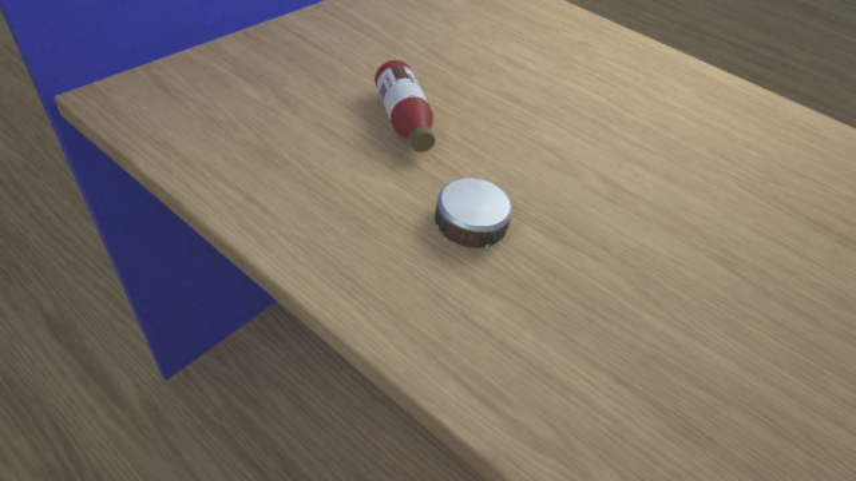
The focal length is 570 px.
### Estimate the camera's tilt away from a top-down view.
43 degrees

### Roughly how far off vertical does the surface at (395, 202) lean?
90 degrees

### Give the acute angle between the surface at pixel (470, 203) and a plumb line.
90 degrees

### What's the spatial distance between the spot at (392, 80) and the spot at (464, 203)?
228 millimetres

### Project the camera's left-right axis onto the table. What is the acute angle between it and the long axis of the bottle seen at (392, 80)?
73 degrees

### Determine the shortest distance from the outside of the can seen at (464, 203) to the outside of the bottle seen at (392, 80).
77 millimetres

